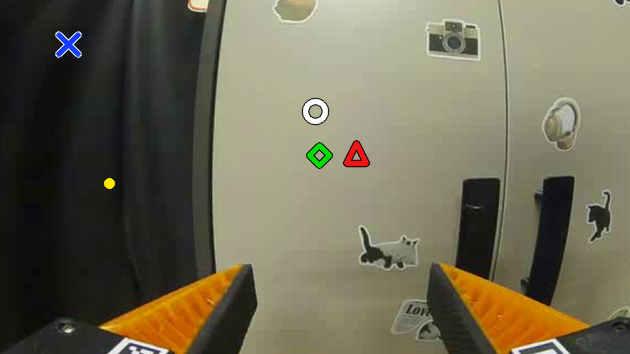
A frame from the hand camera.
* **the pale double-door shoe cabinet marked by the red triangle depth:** 284 millimeters
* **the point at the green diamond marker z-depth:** 287 millimeters
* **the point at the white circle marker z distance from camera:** 281 millimeters
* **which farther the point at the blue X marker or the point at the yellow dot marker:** the point at the yellow dot marker
